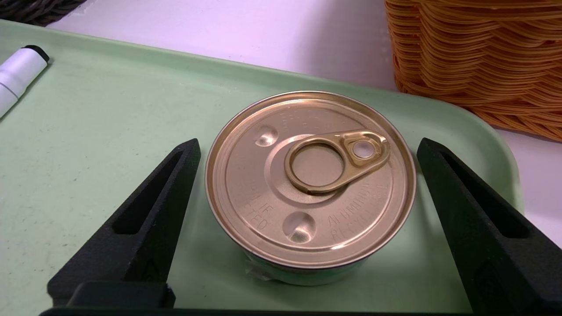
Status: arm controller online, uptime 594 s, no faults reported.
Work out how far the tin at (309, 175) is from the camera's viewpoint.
~98 mm
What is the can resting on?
A pale green tray
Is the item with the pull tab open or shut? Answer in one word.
Shut
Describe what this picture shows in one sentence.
A sealed can with a ring-pull lid sits on a pale green tray between two black gripper fingers, with woven brown material behind it and a white, dark-tipped object at the left.
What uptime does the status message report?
The reported uptime is 594 s.
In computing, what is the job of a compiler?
Translating source code into machine code
